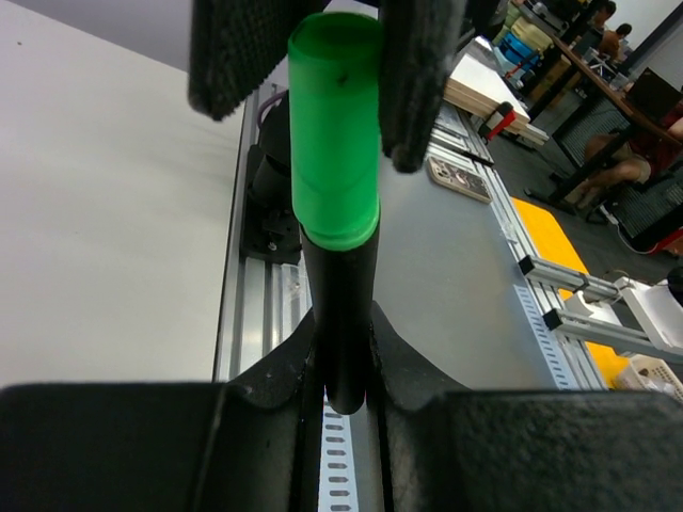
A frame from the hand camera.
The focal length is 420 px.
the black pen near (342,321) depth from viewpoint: 0.10 m
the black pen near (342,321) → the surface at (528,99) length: 4.82 m
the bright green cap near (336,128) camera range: 0.06 m
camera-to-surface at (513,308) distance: 0.65 m
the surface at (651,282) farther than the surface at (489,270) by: 2.68 m
